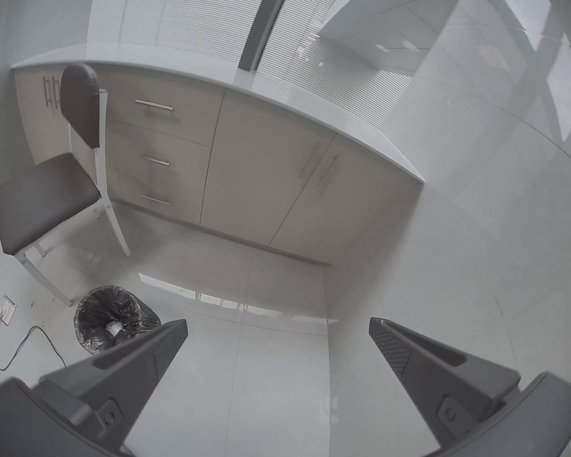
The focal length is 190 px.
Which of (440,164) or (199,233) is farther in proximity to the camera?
(199,233)

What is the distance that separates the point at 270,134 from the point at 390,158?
433mm

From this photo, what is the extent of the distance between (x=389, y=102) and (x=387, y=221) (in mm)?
684

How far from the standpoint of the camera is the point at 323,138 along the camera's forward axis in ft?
1.965

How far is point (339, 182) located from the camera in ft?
2.373

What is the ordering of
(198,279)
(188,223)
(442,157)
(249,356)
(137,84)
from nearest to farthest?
1. (137,84)
2. (442,157)
3. (249,356)
4. (198,279)
5. (188,223)

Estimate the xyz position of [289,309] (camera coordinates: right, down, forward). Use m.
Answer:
(0.024, 0.427, 0.973)

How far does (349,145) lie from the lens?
0.612 metres

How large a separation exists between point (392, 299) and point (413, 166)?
22.18 inches

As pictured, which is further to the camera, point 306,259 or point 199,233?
point 306,259

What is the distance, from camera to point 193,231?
3.345 feet

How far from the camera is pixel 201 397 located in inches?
22.11

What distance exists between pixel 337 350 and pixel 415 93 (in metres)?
1.353

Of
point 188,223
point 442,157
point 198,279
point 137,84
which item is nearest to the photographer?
point 137,84

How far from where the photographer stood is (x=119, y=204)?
89.5 centimetres

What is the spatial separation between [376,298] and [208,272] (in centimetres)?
79.1

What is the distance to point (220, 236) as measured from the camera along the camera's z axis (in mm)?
1081

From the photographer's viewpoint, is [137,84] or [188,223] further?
[188,223]

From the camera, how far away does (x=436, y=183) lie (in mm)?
612

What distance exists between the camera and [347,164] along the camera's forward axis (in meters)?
0.664

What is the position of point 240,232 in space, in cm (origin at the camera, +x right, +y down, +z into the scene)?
(-22.6, 1.8, 95.9)

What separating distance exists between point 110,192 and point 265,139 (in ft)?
2.866

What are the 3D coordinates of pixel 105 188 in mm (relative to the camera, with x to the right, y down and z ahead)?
(-592, -132, 473)
